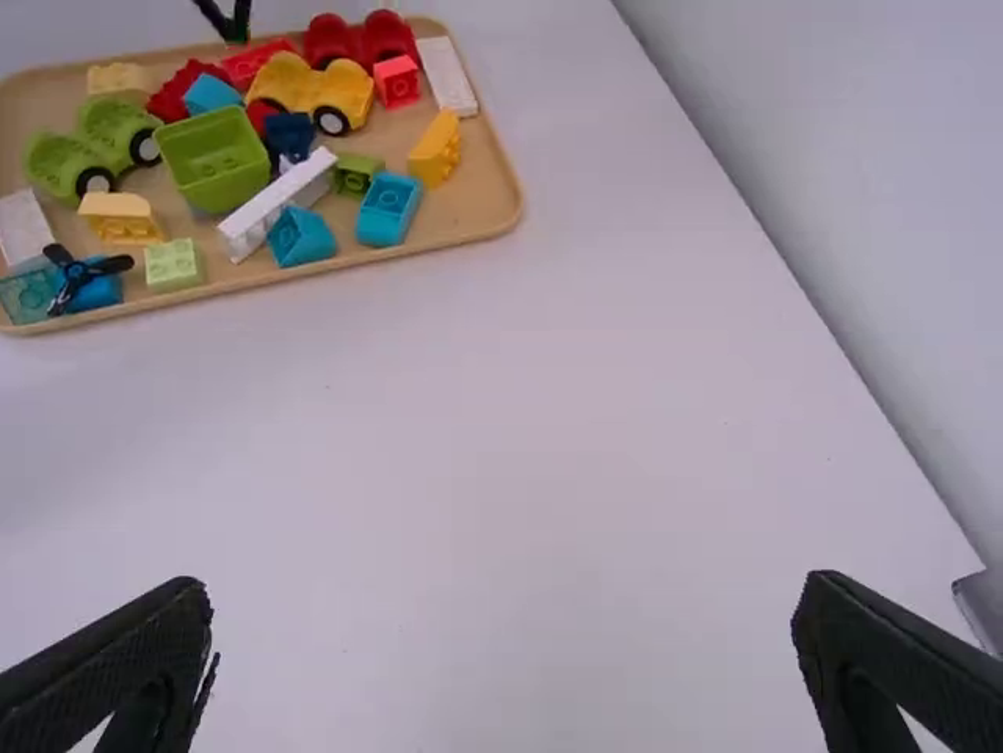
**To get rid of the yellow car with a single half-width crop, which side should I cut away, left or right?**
left

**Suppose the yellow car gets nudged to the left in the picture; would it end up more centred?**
no

